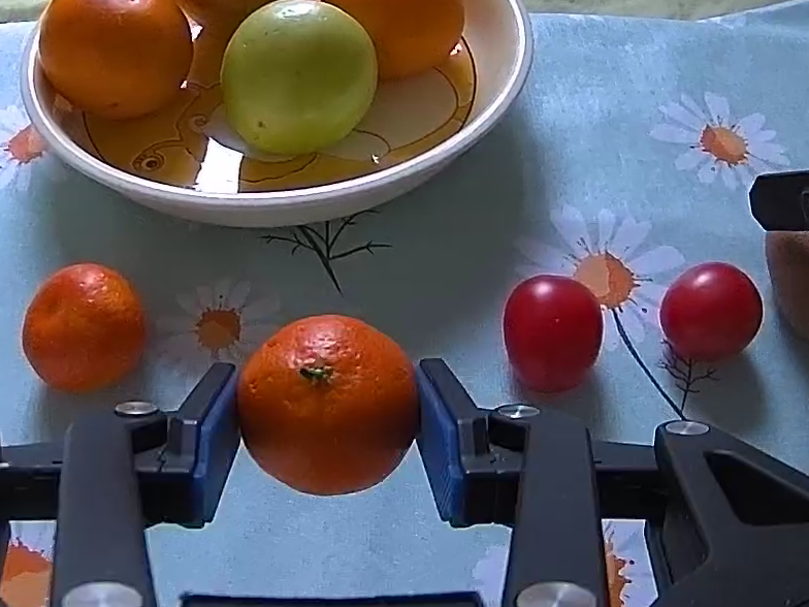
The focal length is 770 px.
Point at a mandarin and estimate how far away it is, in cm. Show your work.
Pixel: (327, 404)
Edge pixels: (318, 316), (337, 496)
Apparent span = sqrt((337 - 318)^2 + (496 - 316)^2) = 181 px
Actual span: about 3.3 cm
Distance from the camera = focal length * actual span / apparent span = 770 * 3.3 / 181 = 14.0 cm
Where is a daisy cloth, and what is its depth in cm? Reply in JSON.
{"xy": [649, 91], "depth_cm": 31.0}
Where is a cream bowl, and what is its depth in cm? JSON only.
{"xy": [477, 132], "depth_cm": 24.2}
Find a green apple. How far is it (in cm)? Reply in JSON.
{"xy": [297, 74], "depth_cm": 25.1}
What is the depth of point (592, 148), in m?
0.287
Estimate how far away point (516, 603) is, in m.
0.062
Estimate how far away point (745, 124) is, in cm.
29.6
